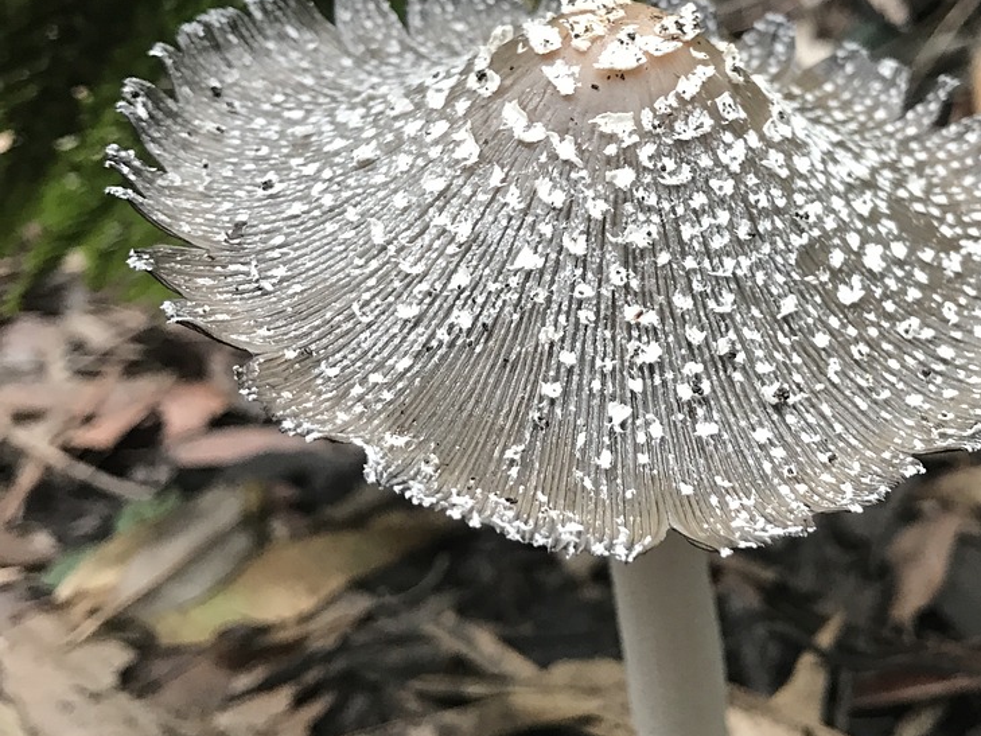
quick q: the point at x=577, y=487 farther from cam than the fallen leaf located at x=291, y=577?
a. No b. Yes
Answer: a
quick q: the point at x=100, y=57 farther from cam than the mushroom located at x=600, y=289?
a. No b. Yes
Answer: b
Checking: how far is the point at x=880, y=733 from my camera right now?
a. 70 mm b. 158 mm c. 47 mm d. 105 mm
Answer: b
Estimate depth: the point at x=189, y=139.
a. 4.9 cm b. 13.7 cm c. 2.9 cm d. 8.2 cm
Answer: b
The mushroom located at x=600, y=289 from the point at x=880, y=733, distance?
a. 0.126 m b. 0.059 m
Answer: b
